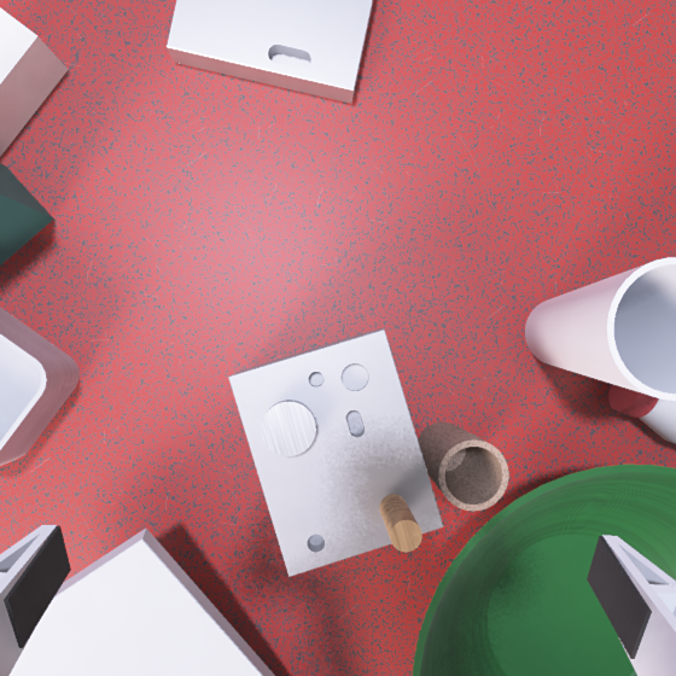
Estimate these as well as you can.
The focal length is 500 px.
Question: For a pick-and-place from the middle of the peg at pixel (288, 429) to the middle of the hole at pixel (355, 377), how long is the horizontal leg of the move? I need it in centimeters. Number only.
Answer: 4.2

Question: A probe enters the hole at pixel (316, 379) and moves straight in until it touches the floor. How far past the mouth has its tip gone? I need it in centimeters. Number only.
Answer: 0.7

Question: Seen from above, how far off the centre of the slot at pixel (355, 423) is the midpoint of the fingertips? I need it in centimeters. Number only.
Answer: 1.8

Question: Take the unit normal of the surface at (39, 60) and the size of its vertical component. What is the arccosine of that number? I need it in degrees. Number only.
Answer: 90

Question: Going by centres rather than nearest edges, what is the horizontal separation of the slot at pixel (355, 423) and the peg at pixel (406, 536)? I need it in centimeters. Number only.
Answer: 4.8

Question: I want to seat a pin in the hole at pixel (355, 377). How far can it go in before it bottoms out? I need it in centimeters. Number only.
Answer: 0.4

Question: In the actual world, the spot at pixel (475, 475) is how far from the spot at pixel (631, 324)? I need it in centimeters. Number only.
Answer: 12.9

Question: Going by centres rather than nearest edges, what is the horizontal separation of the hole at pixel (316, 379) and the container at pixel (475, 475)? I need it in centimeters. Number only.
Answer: 10.0

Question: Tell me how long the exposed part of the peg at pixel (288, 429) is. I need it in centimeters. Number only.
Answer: 0.8

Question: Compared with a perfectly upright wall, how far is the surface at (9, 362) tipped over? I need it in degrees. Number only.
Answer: 90

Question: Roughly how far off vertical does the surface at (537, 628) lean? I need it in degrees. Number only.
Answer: 90

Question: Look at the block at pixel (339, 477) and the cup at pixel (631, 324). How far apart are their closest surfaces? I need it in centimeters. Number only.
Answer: 9.3

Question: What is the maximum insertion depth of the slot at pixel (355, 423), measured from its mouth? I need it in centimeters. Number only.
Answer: 0.8

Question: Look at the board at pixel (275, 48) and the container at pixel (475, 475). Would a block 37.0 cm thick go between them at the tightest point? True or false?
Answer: False

